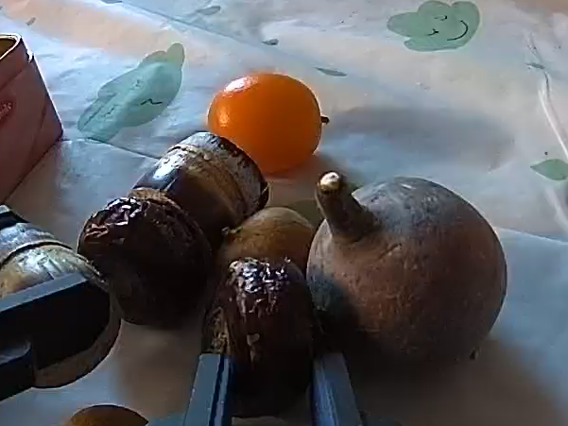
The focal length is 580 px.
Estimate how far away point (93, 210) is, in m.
0.203
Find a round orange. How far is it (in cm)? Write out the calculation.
Pixel: (266, 112)
Endpoints: (228, 84), (313, 151)
Apparent span = sqrt((313 - 228)^2 + (151 - 84)^2) = 108 px
Real span: about 3.7 cm
Distance = focal length * real span / apparent span = 580 * 3.7 / 108 = 19.9 cm
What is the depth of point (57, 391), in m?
0.151
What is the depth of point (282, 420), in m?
0.138
